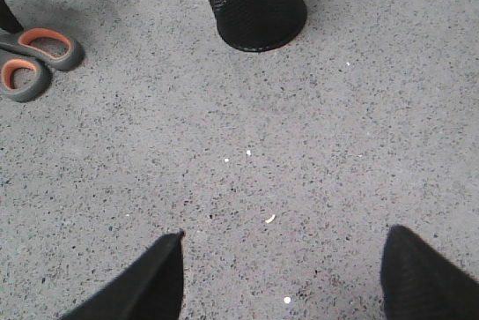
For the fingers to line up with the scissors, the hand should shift 239 mm to the left.
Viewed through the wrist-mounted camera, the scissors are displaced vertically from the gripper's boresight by 7 mm up.
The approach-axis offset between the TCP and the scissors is 306 mm.
